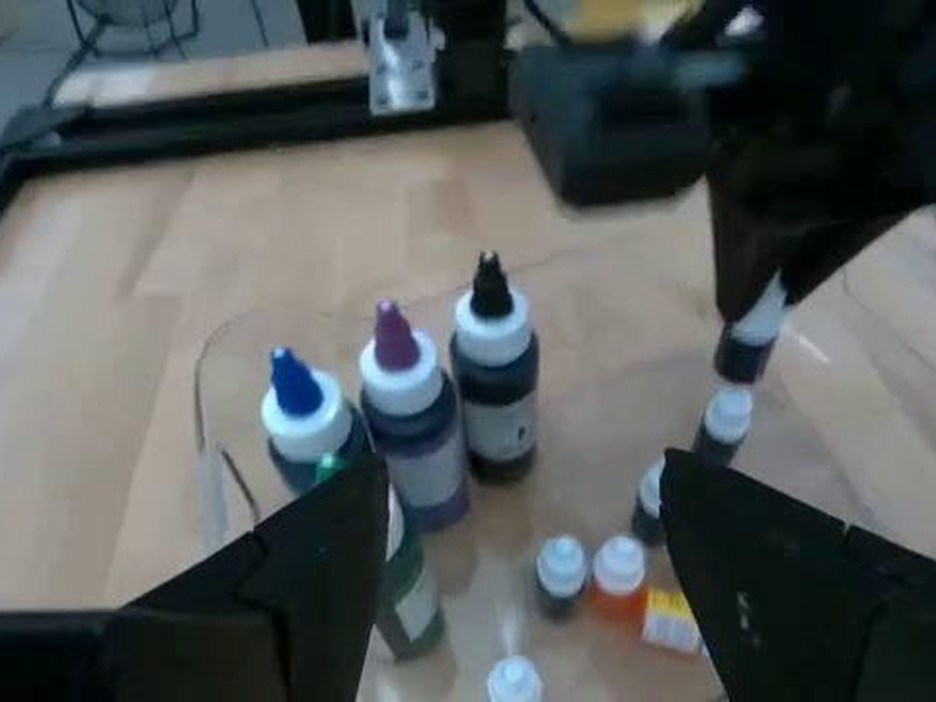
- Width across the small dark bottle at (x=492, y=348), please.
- About 3.2cm.
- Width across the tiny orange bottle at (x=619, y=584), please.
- About 1.8cm.
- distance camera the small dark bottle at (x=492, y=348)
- About 22.4cm.
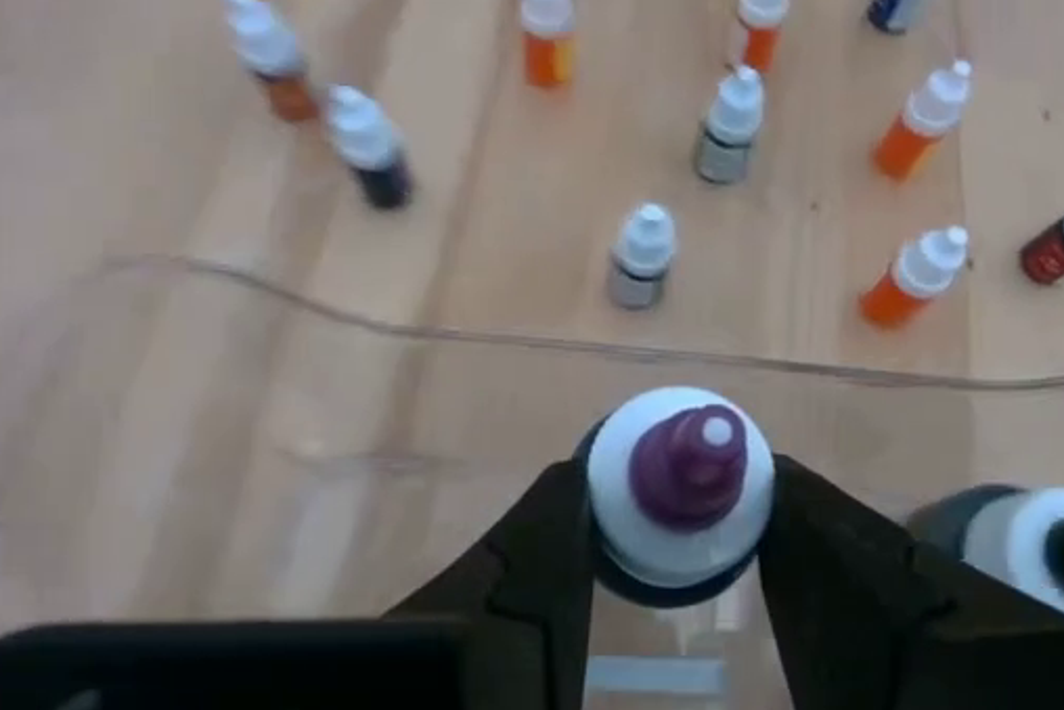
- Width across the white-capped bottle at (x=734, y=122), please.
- About 1.8cm.
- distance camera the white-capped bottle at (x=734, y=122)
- About 22.7cm.
